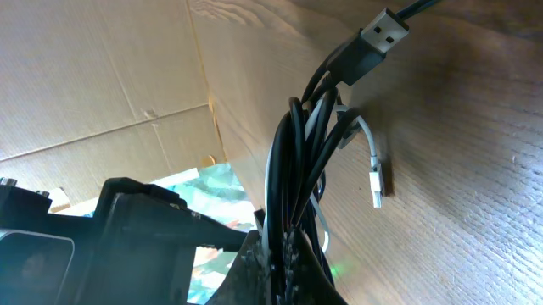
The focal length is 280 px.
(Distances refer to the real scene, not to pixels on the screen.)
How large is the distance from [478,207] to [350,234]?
0.135 m

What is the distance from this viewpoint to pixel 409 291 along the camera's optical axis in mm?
188

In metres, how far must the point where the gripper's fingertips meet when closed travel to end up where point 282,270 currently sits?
0.025

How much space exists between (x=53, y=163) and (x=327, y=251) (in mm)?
787

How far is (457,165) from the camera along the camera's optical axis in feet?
0.403

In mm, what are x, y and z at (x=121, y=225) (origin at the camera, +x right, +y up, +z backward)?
(-79, -40, -148)

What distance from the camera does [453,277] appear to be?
0.146 metres

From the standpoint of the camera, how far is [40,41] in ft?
2.026

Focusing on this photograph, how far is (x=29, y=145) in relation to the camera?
701 millimetres

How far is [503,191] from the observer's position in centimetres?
10.7

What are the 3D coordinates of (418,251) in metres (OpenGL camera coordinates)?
(0.091, -0.061, -0.166)

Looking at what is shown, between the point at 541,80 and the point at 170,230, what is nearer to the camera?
the point at 541,80

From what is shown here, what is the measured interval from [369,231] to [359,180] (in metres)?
0.043

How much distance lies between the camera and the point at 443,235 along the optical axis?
144 mm

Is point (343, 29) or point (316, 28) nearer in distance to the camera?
point (343, 29)

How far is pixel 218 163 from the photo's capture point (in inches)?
36.80

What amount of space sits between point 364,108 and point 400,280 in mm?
126

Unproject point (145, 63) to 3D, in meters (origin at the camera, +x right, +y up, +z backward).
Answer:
(-0.323, 0.229, -0.716)

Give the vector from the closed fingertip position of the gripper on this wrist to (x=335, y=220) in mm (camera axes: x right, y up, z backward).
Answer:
(65, -32, -172)

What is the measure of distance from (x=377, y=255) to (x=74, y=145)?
81.8 cm

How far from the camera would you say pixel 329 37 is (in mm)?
184

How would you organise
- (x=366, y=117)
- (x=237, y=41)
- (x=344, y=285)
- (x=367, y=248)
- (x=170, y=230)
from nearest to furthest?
1. (x=170, y=230)
2. (x=366, y=117)
3. (x=367, y=248)
4. (x=344, y=285)
5. (x=237, y=41)

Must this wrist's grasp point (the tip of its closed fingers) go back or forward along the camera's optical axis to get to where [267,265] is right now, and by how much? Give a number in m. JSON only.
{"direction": "back", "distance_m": 0.024}

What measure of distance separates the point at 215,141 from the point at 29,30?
519mm

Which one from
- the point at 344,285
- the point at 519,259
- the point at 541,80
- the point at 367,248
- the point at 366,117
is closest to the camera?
the point at 541,80

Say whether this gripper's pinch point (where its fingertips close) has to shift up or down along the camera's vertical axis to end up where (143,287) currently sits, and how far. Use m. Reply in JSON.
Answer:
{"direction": "down", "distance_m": 0.040}

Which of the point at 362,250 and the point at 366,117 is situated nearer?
the point at 366,117
